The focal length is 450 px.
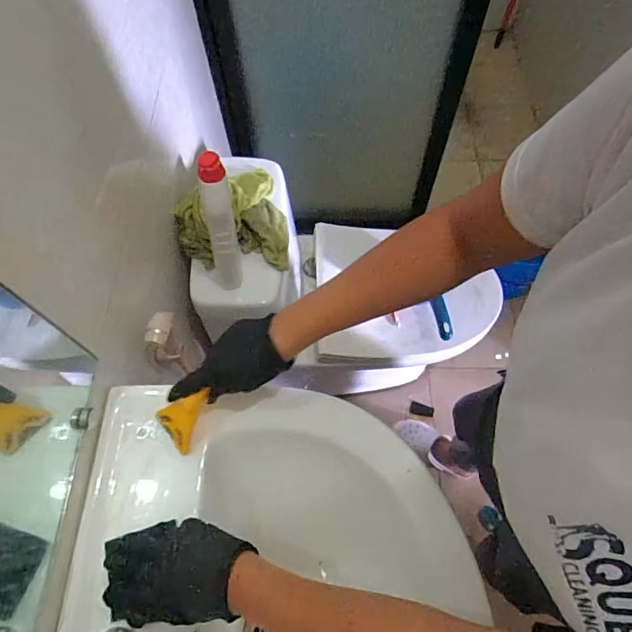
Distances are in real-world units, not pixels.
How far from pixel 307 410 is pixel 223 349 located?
0.131 metres

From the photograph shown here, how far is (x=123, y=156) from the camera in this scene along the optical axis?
708mm

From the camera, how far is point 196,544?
454 millimetres

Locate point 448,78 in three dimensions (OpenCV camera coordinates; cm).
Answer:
(34.7, -62.0, 118.0)

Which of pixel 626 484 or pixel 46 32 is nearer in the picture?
pixel 626 484

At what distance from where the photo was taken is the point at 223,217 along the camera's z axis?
24.62 inches

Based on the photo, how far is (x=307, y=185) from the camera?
4.626 ft

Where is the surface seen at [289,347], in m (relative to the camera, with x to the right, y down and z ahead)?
(-0.027, 0.032, 0.462)

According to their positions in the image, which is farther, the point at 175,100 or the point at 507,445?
the point at 175,100

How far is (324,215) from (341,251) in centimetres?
49.3

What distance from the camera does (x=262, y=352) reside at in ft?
1.583

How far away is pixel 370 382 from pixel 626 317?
3.749 feet

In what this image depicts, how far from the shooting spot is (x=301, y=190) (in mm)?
1427

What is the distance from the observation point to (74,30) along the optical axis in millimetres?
547

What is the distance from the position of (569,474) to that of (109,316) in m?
0.656

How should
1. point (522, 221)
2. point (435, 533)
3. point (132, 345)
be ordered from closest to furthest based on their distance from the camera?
point (522, 221) → point (435, 533) → point (132, 345)

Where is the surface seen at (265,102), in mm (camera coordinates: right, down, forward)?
(-122, -518, 1097)

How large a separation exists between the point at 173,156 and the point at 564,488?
2.523 ft

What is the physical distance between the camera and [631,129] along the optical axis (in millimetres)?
225

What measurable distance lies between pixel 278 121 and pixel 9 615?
108.9cm

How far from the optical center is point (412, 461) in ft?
1.656

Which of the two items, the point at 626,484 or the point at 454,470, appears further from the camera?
the point at 454,470

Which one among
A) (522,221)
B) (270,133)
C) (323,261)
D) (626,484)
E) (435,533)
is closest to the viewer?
(626,484)
